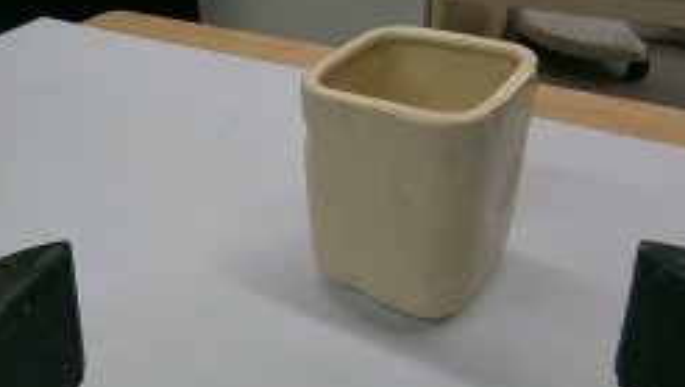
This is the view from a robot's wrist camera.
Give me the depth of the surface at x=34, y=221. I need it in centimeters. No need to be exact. 35 cm
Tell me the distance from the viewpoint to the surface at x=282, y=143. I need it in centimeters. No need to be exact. 42 cm
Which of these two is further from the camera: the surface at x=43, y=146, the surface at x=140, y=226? the surface at x=43, y=146
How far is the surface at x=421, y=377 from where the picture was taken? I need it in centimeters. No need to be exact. 25 cm
